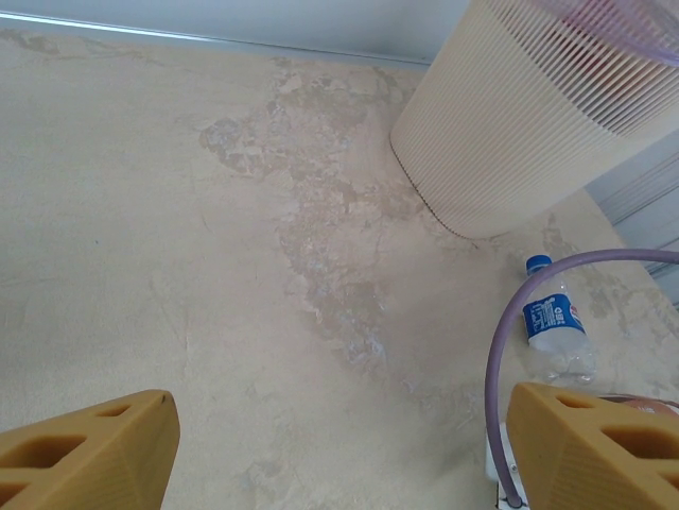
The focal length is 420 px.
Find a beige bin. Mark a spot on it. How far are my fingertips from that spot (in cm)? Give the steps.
Where the fingertips would meet: at (338, 403), depth ≈ 9.4 cm
Beige bin: at (526, 106), depth ≈ 38.1 cm
Forward = object depth - fingertip depth = 38.1 - 9.4 = 28.7 cm
Right of the fingertips ≈ 17.7 cm
Down from the fingertips ≈ -16.9 cm
Straight-line distance = sqrt(forward^2 + right^2 + down^2) = sqrt(28.7^2 + 17.7^2 + (-16.9)^2) = 37.7 cm
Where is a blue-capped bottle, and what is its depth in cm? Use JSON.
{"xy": [562, 356], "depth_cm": 41.9}
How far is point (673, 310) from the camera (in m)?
0.654
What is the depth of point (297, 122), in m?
0.497
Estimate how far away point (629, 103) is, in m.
0.339
